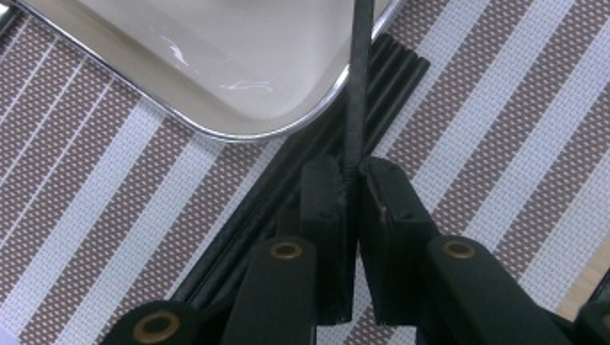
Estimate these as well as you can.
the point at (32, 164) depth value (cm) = 13.5
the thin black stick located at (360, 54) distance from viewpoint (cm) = 9.0
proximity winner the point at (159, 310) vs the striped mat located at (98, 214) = point at (159, 310)
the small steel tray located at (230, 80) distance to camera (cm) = 12.9
